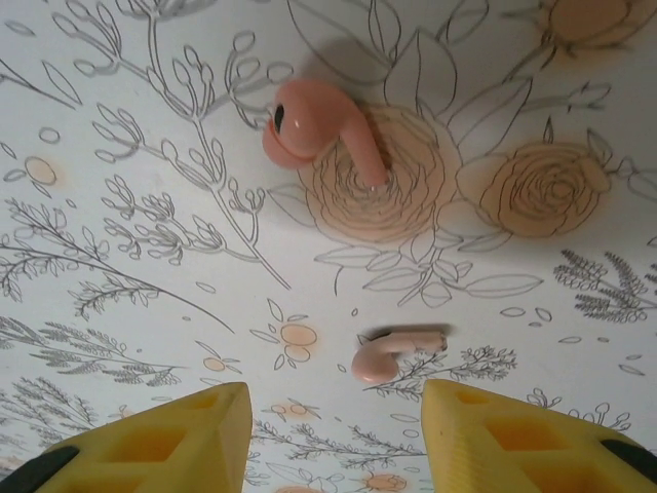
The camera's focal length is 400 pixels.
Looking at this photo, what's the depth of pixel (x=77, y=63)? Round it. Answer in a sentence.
The camera is separated from pixel (x=77, y=63) by 10 centimeters.
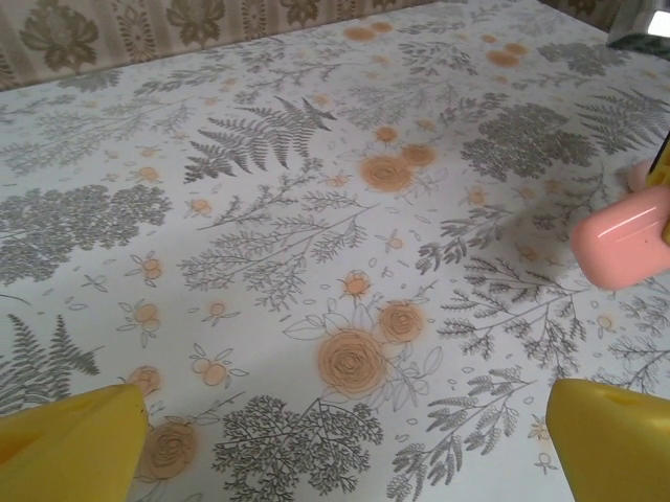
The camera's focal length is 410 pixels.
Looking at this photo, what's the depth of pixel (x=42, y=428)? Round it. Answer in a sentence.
The camera is separated from pixel (x=42, y=428) by 7 centimeters.
